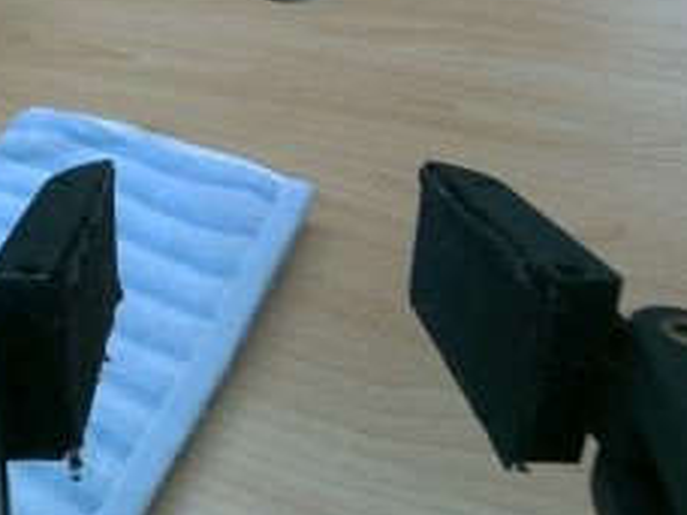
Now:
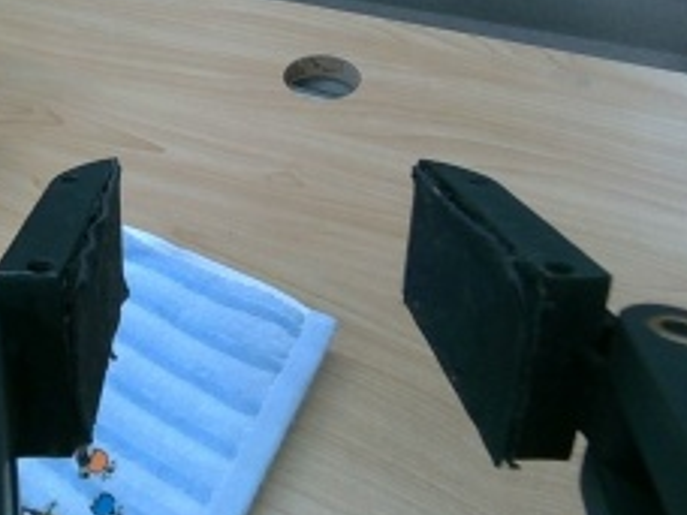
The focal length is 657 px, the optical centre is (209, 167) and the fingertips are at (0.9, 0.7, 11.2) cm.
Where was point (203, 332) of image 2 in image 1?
[177, 210]
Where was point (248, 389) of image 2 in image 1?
[225, 255]
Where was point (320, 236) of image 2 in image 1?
[295, 122]
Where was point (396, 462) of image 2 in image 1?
[383, 317]
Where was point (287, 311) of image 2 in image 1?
[262, 180]
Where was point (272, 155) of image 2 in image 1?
[244, 54]
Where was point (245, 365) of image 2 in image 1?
[221, 234]
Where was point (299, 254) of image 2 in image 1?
[275, 139]
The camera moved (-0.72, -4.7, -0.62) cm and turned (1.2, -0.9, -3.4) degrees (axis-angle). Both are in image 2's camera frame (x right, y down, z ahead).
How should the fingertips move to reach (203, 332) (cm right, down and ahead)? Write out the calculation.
Same point in image 1: (177, 210)
Lens distortion: small
Corrected for the turn = (177, 210) rotated by (-1.2, 0.9, 3.4) degrees = (184, 222)
Disparity in y = 222 - 332 = -110 px
Pixels from centre = 222 - 167 = 55 px
Depth = (focal length * move down - pixels from centre * move ahead) / disparity = (657 * (-4.7) - 55 * (-0.62)) / (-110) = (-3087.9 - (-34.1)) / (-110) = -3053.8 / (-110) = 27.8 cm
Right of the camera = (x - centre x) * depth / focal length = (203 - 209) * 27.8 / 657 = -0.3 cm
Down from the camera = (y - centre y) * depth / focal length = (332 - 167) * 27.8 / 657 = 7.0 cm
Offset = (right, down, depth) - fingertips = (-0.3, 7.0, 27.8) - (0.9, 0.7, 11.2) = (-1.2, 6.3, 16.6) cm
Between the fingers? no
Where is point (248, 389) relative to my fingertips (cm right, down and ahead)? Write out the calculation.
Same point in image 1: (225, 255)
Lens distortion: small
Corrected for the turn = (225, 255) rotated by (-1.2, 0.9, 3.4) degrees = (230, 270)
Disparity in y = 270 - 389 = -119 px
Pixels from centre = 270 - 167 = 103 px
Depth = (focal length * move down - pixels from centre * move ahead) / disparity = (657 * (-4.7) - 103 * (-0.62)) / (-119) = (-3087.9 - (-63.86)) / (-119) = -3024.04 / (-119) = 25.4 cm
Right of the camera = (x - centre x) * depth / focal length = (248 - 209) * 25.4 / 657 = 1.5 cm
Down from the camera = (y - centre y) * depth / focal length = (389 - 167) * 25.4 / 657 = 8.6 cm
Offset = (right, down, depth) - fingertips = (1.5, 8.6, 25.4) - (0.9, 0.7, 11.2) = (0.6, 7.9, 14.2) cm
Between the fingers? no
